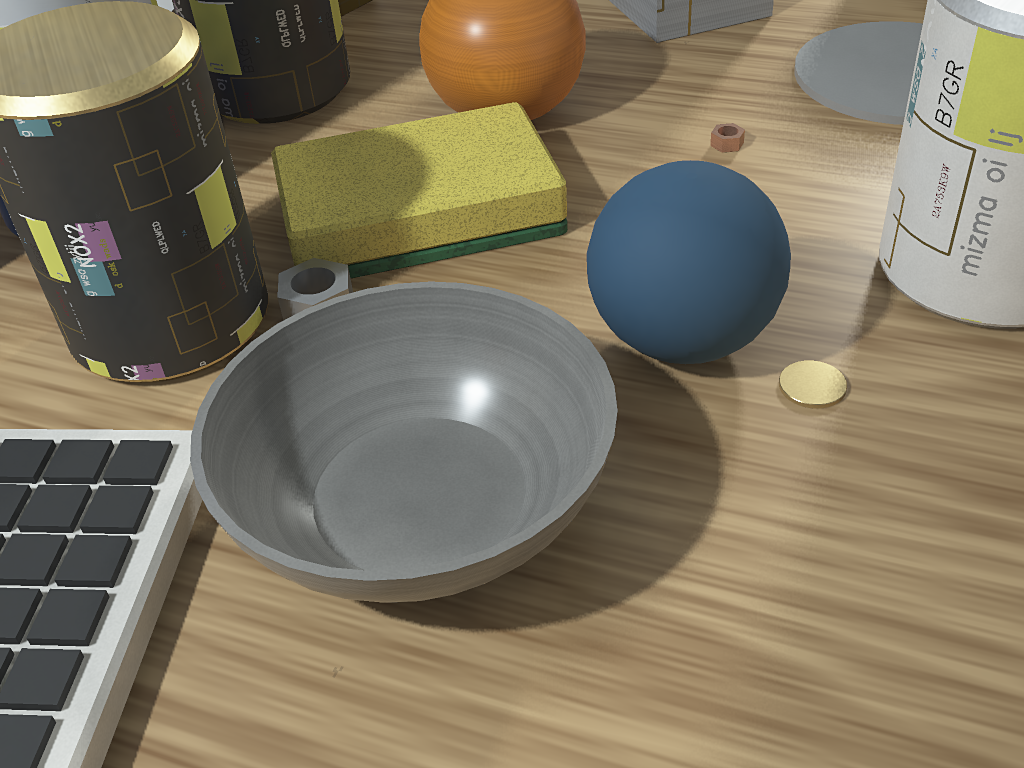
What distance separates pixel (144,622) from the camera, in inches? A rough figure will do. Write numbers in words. twelve inches
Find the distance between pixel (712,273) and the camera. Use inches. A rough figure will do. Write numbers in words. thirteen inches
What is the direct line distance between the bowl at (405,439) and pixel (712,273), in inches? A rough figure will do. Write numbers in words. four inches
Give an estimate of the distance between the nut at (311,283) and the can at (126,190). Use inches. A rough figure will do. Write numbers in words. four inches
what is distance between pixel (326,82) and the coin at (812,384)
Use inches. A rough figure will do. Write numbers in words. eleven inches
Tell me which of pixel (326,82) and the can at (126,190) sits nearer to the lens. the can at (126,190)
